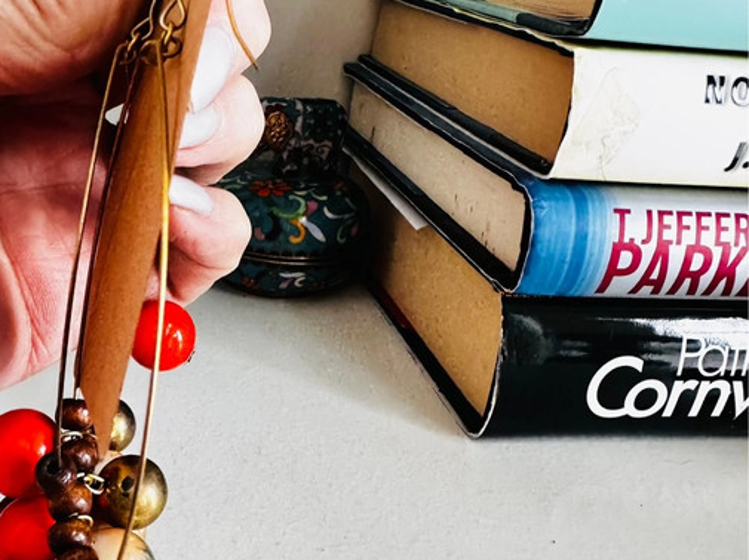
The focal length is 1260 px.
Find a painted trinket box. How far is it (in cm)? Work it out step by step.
Position in the image: (298, 203)
Endpoints: (295, 295), (301, 98)
Size in pixels = √((301 - 295)² + (295 - 98)²) = 197 px
Physical size ≈ 6.0 cm
Distance from the camera = focal length · physical size / size in pixels = 1260 · 6.0 / 197 = 38.4 cm
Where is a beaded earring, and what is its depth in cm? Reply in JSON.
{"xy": [83, 508], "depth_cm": 16.7}
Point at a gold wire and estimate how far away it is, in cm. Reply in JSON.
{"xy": [159, 323], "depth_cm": 14.5}
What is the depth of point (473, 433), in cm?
30.5
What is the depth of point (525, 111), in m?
0.304
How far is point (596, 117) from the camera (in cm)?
28.3
